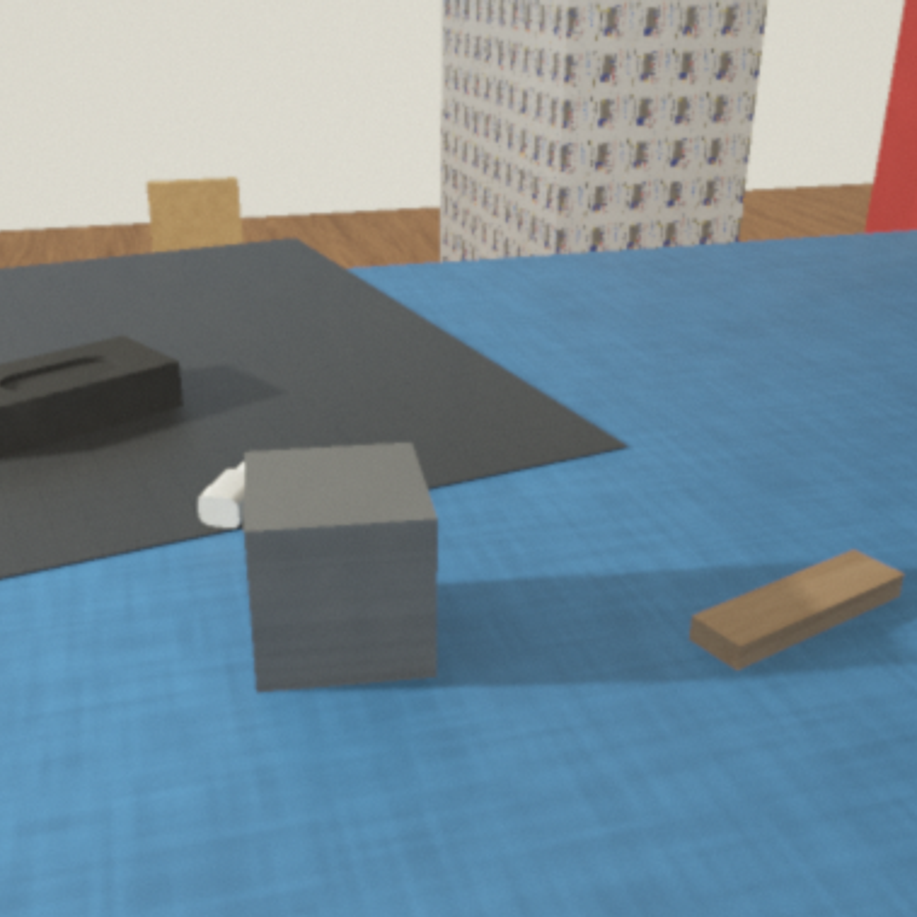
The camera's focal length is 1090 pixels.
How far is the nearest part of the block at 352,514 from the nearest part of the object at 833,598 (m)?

0.076

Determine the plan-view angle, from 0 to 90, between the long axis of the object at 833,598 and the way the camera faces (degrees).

55

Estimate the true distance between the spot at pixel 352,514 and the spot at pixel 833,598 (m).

0.148

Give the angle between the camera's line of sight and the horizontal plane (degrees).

25

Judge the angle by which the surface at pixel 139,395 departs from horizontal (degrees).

90

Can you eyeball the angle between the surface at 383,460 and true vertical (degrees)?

90

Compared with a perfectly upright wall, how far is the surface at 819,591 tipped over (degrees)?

90

